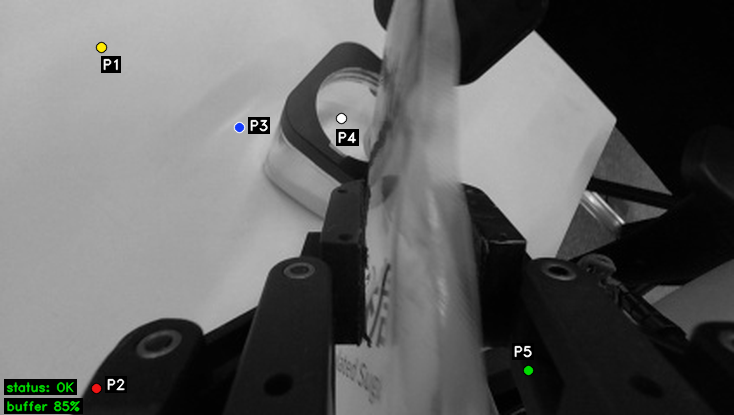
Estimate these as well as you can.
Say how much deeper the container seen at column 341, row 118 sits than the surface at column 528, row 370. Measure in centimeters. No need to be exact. 22 cm.
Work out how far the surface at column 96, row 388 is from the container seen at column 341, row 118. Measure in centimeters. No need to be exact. 26 cm.
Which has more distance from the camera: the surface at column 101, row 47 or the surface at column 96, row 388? The surface at column 101, row 47.
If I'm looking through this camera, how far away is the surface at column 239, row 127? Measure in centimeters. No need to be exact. 26 cm.
